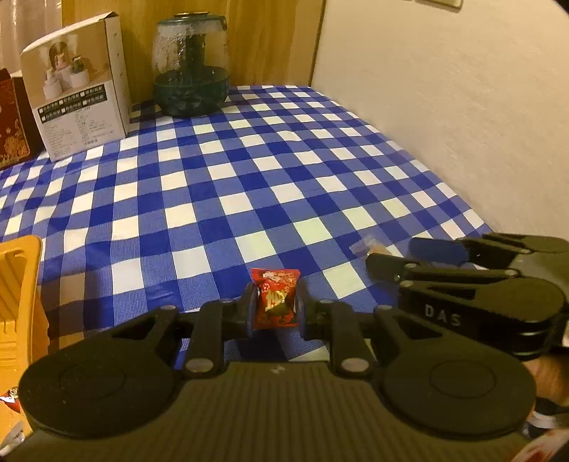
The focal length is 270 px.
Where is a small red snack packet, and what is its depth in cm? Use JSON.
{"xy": [275, 299], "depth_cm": 14.4}
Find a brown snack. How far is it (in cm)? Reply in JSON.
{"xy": [368, 245], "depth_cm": 21.9}
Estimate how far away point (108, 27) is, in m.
0.208
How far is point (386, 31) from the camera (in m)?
0.321
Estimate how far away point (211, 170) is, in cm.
28.4
